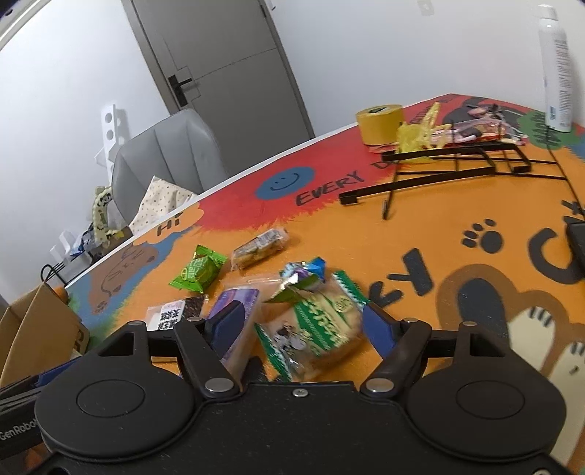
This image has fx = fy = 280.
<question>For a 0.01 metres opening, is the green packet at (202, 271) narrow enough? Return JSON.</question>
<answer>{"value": false}</answer>
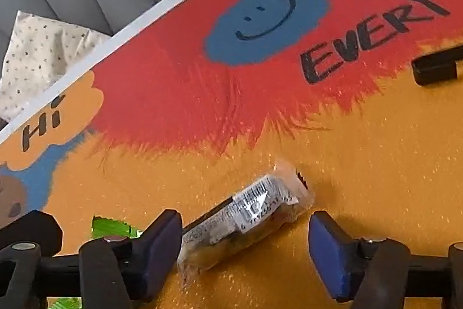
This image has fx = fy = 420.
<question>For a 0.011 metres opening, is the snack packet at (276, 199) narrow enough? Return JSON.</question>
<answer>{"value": false}</answer>
